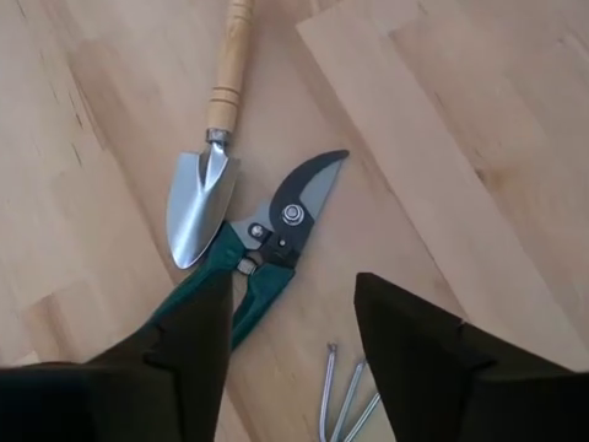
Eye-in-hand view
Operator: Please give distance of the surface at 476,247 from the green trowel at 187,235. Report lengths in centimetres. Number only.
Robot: not in frame
